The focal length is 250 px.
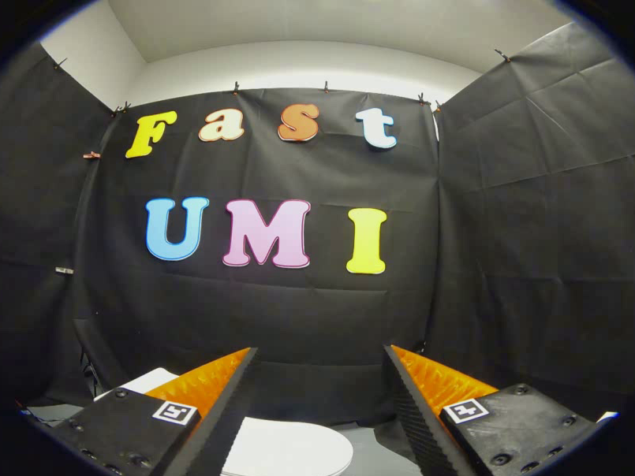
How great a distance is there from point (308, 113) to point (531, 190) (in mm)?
1075

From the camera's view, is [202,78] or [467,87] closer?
[467,87]

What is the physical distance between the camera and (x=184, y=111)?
1121 millimetres

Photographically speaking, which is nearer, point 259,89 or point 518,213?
point 518,213

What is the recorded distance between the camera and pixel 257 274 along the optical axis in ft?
3.35

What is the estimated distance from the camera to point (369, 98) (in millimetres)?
1163

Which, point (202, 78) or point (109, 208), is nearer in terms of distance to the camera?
point (109, 208)

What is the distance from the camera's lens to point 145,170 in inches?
41.77

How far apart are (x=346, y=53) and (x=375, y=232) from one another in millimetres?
1439

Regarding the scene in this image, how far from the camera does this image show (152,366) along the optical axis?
93.3 cm

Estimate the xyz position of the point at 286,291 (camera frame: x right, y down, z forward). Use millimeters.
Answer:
(-127, 250, 1016)

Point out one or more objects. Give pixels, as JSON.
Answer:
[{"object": "grey floor", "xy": [377, 466]}]

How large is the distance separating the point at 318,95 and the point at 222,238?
38.39 inches

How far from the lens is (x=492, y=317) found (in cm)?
70.4

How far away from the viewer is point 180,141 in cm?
109.3

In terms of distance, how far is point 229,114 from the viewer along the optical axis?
1129 millimetres

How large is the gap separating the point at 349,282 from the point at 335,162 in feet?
2.00

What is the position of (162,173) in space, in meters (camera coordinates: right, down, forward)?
(-0.785, -0.369, 1.065)
